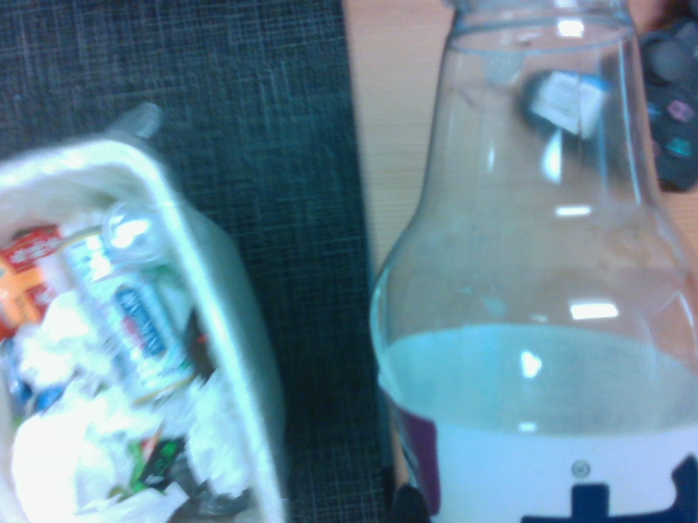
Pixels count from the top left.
From the lens, the spot at x=684, y=27 is about 32.6 cm away.
In this image, the depth of the spot at x=408, y=206 is roughly 35.5 cm.
Relative to the camera, the spot at x=663, y=78 sits at a depth of 31.9 cm.
From the look of it, the spot at x=422, y=129 is 35.6 cm from the camera.
The spot at x=684, y=27 lies at a distance from the spot at x=422, y=129 of about 13.5 cm.
In the real scene, the spot at x=680, y=184 and the spot at x=409, y=135 are separated by 14.1 cm, point to point.
Relative to the camera, the spot at x=409, y=135 sits at a depth of 35.5 cm.
A straight line from the spot at x=423, y=46 to the spot at x=663, y=78 would be 12.0 cm long.
